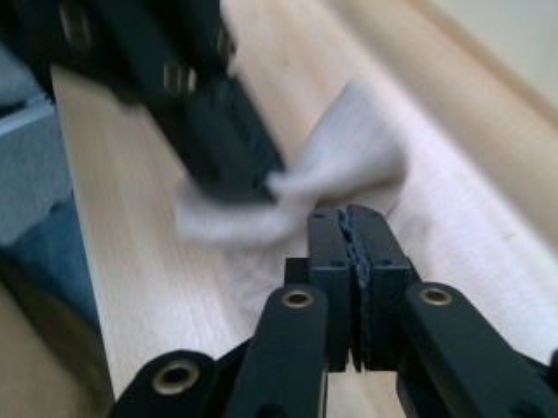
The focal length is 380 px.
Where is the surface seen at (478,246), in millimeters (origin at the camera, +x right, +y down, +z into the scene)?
(78, 15, 141)

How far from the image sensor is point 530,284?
0.131m

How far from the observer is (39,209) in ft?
3.421

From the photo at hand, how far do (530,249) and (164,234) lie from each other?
5.90 inches

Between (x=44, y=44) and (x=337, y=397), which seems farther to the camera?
(x=337, y=397)

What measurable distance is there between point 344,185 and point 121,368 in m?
0.110

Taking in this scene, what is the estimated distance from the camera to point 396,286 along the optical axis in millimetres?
64

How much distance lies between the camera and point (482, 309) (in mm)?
130

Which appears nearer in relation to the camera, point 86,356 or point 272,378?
point 272,378

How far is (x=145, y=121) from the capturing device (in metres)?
0.207

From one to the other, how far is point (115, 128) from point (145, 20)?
13.7cm

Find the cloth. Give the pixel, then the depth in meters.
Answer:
(342,166), 0.100 meters

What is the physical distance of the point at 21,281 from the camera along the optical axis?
260 millimetres

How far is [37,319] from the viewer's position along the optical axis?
0.229m

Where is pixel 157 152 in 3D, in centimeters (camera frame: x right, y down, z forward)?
(-6.0, -2.8, 19.5)

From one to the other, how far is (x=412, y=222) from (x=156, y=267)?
108 mm

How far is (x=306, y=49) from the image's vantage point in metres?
0.212

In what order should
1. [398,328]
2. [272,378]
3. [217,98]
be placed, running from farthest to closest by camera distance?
[217,98], [398,328], [272,378]
